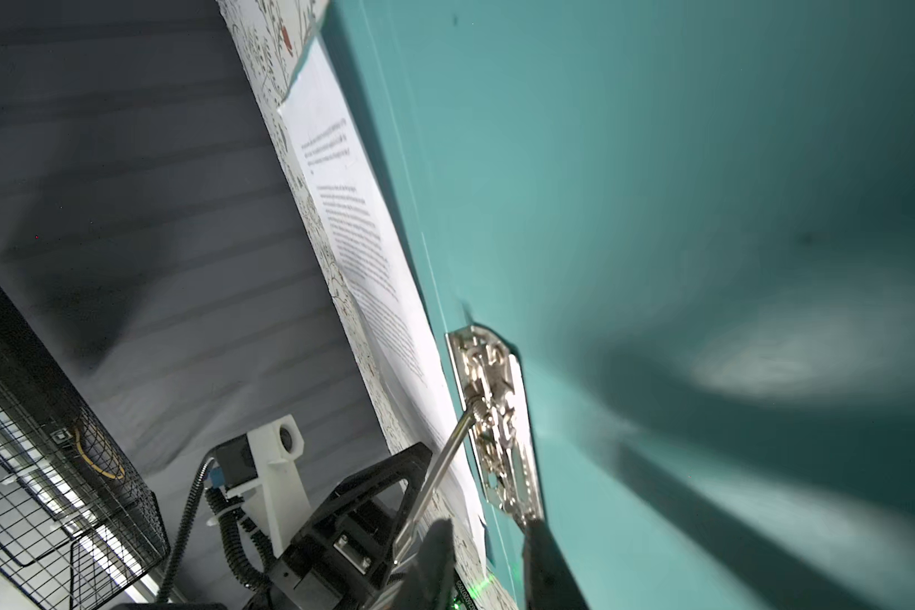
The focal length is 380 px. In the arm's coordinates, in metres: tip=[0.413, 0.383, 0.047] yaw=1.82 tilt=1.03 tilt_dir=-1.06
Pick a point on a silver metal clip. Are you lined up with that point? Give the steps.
Silver metal clip: at (484, 359)
Where the gripper would land if lowered straight down: (582, 472)
Offset right in the image ≈ -0.047 m
Offset up in the image ≈ 0.005 m
Image right, in the arm's axes = (cos(yaw), sin(yaw)) = (cos(1.82), sin(1.82)) = (-0.247, 0.969)
Image up, in the arm's axes = (-sin(yaw), cos(yaw)) = (-0.969, -0.247)
Move = offset right × image right + offset up × image up = -0.047 × (-0.247, 0.969) + 0.005 × (-0.969, -0.247) = (0.007, -0.047) m
New position = tip + move = (0.413, 0.383) + (0.007, -0.047) = (0.420, 0.336) m
Distance to move = √(0.007² + (-0.047)²) = 0.048 m
Lined up (within 0.02 m)? 0.048 ≥ 0.02, so no
